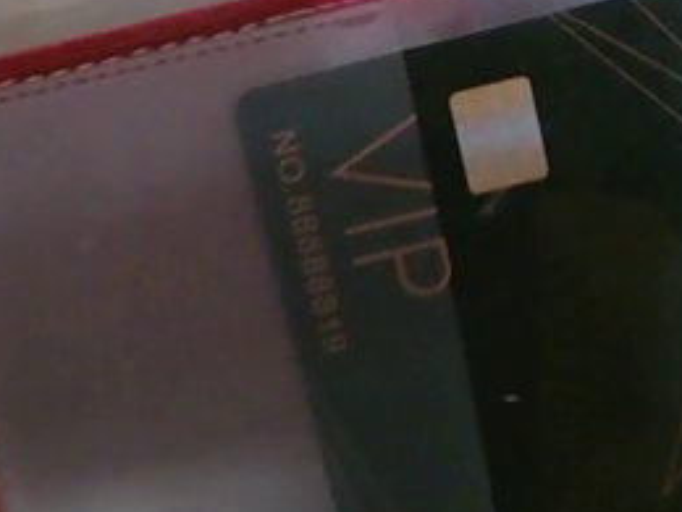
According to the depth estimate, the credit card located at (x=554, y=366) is 12 cm from the camera.
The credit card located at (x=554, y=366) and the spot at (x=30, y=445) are 6 cm apart.
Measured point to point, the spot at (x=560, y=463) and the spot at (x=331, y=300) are 3 cm apart.
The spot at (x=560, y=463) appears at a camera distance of 12 cm.
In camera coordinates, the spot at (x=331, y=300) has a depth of 11 cm.
